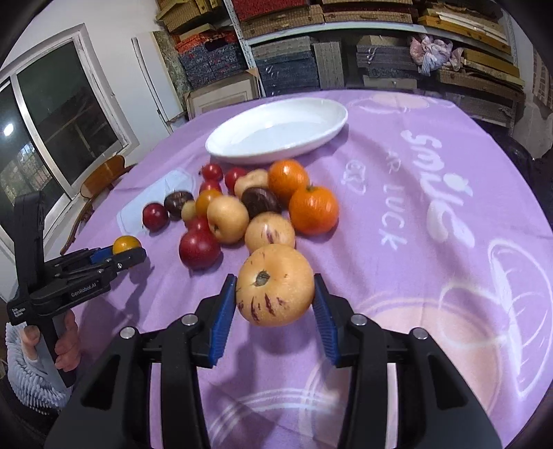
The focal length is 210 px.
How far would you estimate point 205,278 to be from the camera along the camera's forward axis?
0.194 meters

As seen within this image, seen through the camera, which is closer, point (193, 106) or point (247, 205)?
point (247, 205)

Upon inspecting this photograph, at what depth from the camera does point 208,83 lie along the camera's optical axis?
1337 millimetres

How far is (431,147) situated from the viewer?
0.242m

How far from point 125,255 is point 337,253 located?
0.685 feet

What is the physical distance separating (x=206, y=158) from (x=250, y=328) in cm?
33.5

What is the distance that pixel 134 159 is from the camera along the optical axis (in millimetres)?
1200

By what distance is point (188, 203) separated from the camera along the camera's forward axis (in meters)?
0.249

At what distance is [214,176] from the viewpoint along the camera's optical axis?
0.301 m

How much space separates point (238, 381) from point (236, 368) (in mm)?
11

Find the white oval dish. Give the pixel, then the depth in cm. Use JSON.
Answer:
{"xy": [277, 130], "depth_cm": 37.5}

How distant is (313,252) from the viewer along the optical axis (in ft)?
0.599

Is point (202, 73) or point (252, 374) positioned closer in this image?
point (252, 374)

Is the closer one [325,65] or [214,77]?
[325,65]

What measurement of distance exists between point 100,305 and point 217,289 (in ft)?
0.637

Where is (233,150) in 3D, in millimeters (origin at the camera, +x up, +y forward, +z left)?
(137, 355, 71)

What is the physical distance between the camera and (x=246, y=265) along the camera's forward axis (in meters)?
0.116

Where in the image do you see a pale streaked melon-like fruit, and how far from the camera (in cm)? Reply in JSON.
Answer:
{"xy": [275, 285], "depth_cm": 10.0}

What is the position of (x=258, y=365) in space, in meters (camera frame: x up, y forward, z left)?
(-0.100, 0.129, 0.011)
